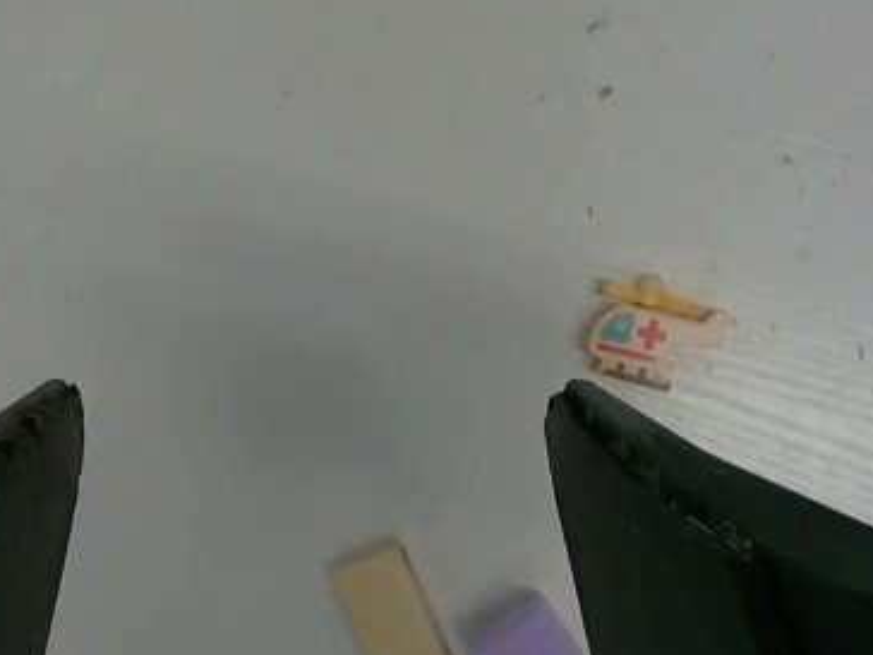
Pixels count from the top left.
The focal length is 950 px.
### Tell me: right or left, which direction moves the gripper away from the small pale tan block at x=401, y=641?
left

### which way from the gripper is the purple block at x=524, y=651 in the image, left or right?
right

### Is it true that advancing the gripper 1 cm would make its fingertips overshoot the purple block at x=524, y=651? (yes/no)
no

